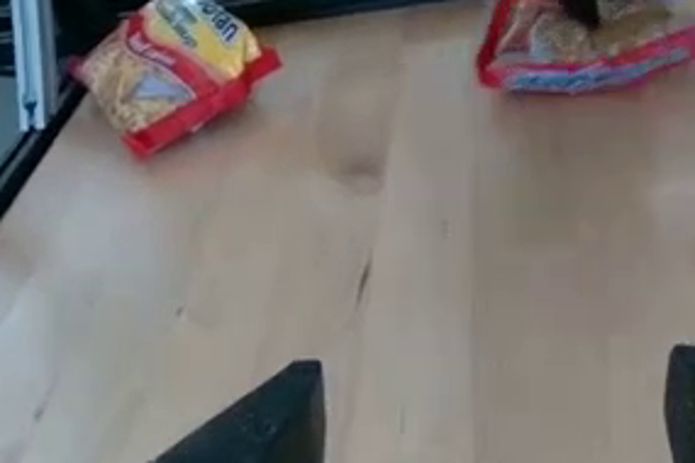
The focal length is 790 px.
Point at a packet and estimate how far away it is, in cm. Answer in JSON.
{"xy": [171, 71], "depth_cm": 48.0}
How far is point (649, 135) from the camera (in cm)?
40.7
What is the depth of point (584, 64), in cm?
43.4
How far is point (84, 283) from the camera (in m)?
0.403
